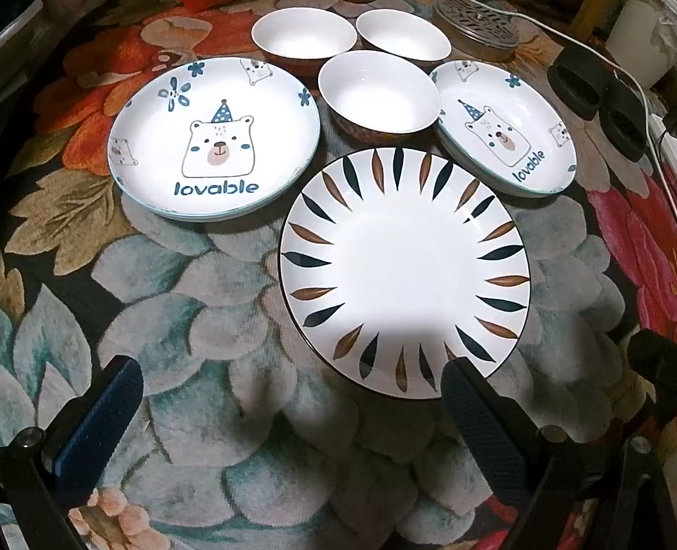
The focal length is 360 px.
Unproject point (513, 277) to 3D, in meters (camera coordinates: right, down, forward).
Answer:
(0.145, 0.004, 0.271)

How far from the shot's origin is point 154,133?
0.286 m

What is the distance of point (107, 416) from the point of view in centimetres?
7.7

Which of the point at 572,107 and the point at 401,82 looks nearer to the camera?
the point at 401,82

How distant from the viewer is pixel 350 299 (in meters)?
0.264

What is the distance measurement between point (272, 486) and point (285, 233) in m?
0.180

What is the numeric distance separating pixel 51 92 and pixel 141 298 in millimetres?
329

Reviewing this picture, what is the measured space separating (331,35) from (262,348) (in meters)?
0.330

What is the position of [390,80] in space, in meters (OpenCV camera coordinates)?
(0.056, -0.190, 0.316)

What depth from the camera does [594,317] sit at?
0.297 m

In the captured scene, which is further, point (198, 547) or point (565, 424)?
point (565, 424)

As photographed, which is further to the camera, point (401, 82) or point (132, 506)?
point (401, 82)

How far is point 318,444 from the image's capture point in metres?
0.231

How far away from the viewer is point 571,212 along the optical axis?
33.6 cm

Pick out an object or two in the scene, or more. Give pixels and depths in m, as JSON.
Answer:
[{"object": "larger bear plate", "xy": [214, 146], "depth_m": 0.291}, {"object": "leaf-pattern plate", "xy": [405, 271], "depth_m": 0.280}, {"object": "flowered cloth", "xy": [192, 312], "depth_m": 0.247}]

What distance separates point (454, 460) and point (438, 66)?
372 millimetres

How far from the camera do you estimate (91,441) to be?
0.067 metres

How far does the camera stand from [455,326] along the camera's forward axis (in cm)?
26.7
